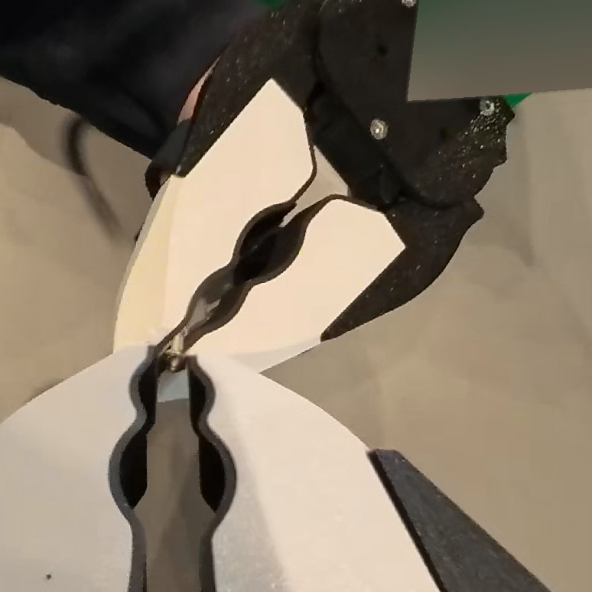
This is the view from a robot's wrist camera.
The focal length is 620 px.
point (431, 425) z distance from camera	30.4 cm
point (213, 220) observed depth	16.9 cm
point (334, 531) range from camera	7.9 cm
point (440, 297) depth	34.7 cm
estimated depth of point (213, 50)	25.7 cm
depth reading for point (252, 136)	17.9 cm
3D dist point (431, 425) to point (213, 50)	19.0 cm
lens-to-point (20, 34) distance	24.8 cm
